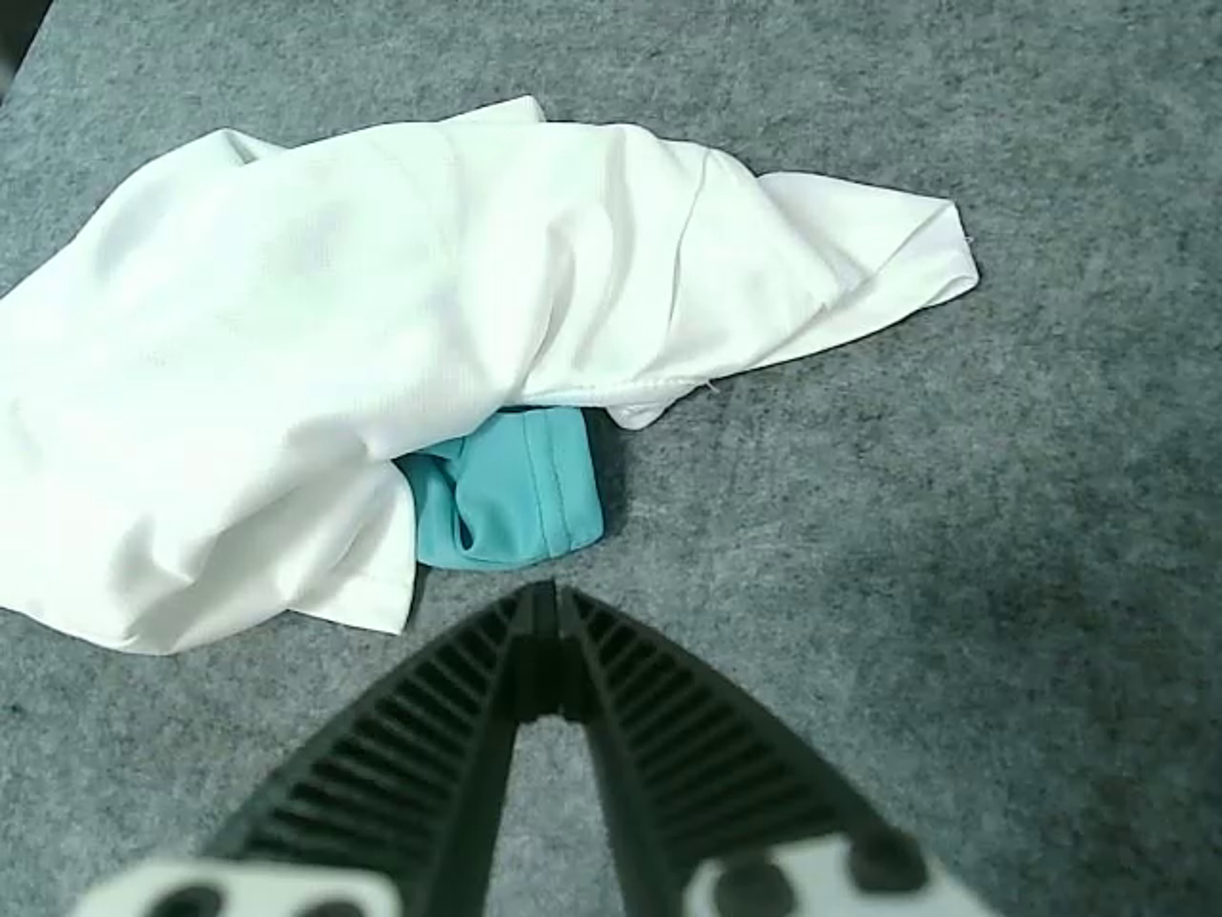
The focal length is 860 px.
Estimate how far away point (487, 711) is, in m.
0.102
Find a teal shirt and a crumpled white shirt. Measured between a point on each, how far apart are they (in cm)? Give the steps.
Teal shirt: at (512, 488), depth ≈ 25.2 cm
Crumpled white shirt: at (346, 325), depth ≈ 24.4 cm
Gap in the image plane ≈ 6.5 cm
Depth gap = 25.2 − 24.4 = 0.8 cm
Total distance = √(gap in the image plane² + depth gap²) = √(6.5² + 0.8²) = 6.5 cm
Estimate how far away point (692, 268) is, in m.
0.248
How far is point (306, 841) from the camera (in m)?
0.082
